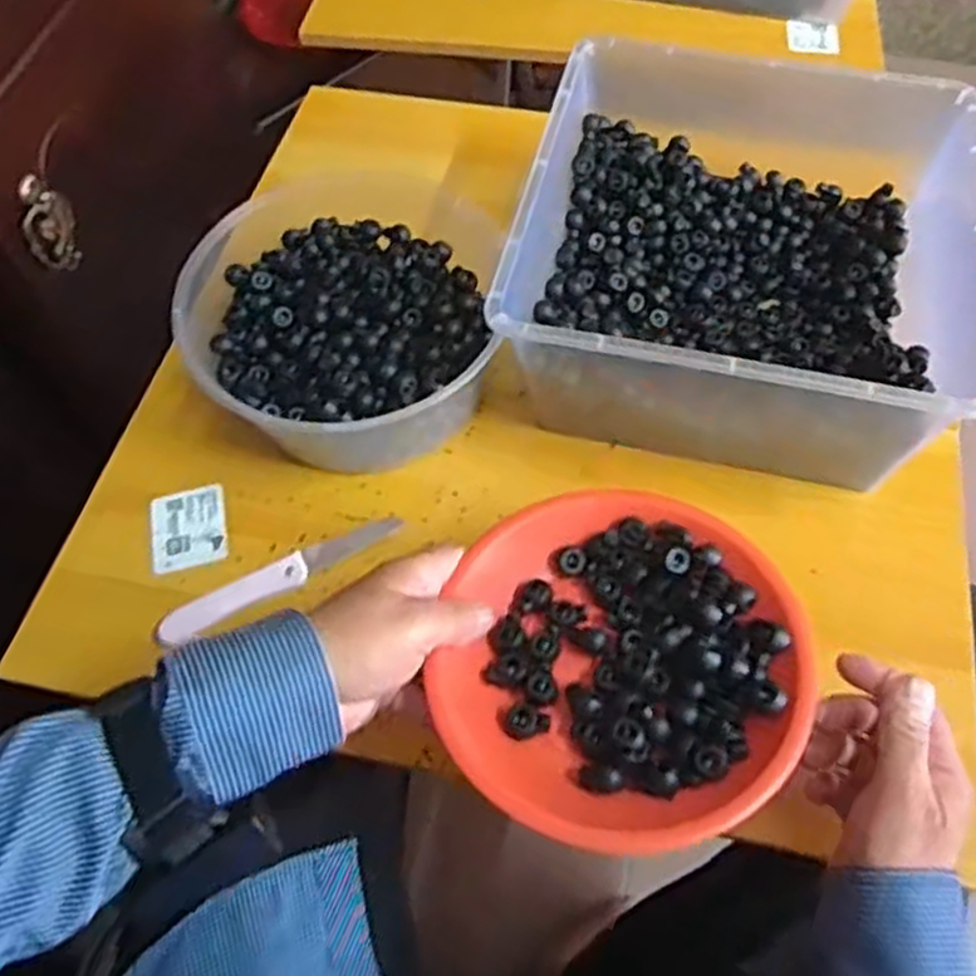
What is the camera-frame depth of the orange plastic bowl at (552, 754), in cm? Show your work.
Opposite edges: (422, 671), (818, 671)
Real size across the line of sight ≈ 20.9 cm
Size in the image = 818 - 422 = 396 px
Focal length ≈ 910 px
Distance from the camera = focal length × real size / size in the image = 910 × 20.9 / 396 = 48.0 cm
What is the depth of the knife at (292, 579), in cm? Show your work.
Opposite edges: (154, 638), (399, 519)
Real size across the line of sight ≈ 18.4 cm
Size in the image = √((399 - 154)² + (638 - 519)²) = 272 px
Distance from the camera = focal length × real size / size in the image = 910 × 18.4 / 272 = 61.6 cm
